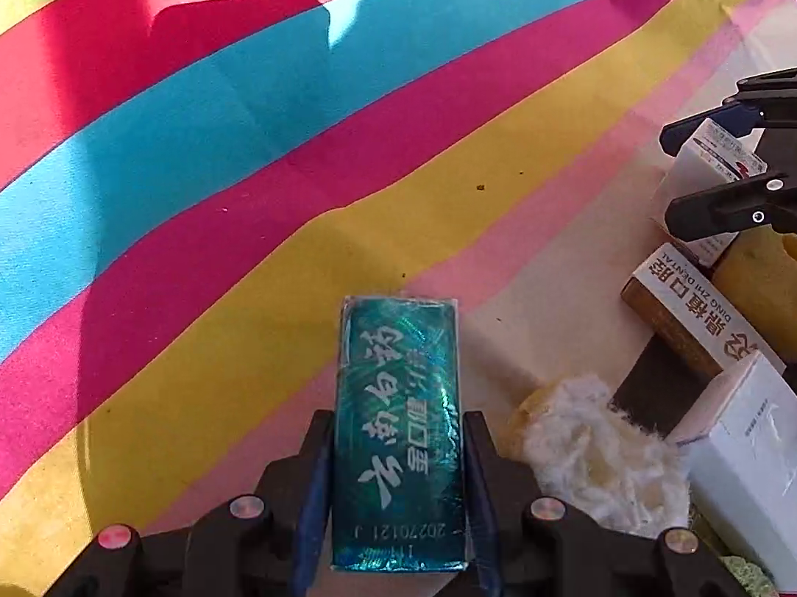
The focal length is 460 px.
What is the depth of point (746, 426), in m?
0.10
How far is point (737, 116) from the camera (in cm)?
16.9
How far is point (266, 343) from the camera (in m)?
0.16
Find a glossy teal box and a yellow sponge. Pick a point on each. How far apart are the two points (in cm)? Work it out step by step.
Glossy teal box: pixel (399, 516), depth ≈ 9.3 cm
Yellow sponge: pixel (751, 277), depth ≈ 14.3 cm
Gap in the image plane ≈ 15.4 cm
Depth gap = 14.3 - 9.3 = 5.0 cm
Straight-line distance = √(gap in the image plane² + depth gap²) = √(15.4² + 5.0²) = 16.2 cm
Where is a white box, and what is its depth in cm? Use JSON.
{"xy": [714, 158], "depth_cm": 14.3}
